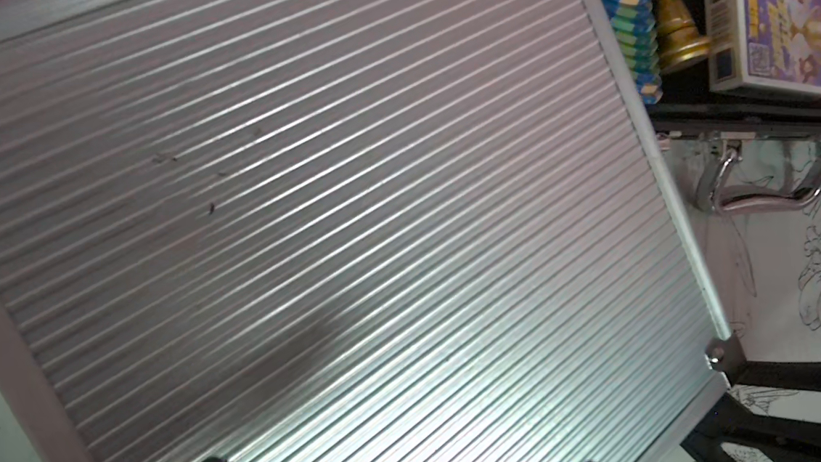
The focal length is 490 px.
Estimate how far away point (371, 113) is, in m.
0.14
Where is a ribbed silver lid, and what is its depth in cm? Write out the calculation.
Position in the image: (297, 208)
Edges: (8, 404), (657, 151)
Apparent size = √((657 - 8)² + (404 - 151)²) = 697 px
Actual size ≈ 20.6 cm
Distance from the camera = focal length · actual size / apparent size = 490 · 20.6 / 697 = 14.5 cm
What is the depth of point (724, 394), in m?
0.20
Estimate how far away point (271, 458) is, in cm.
12.8
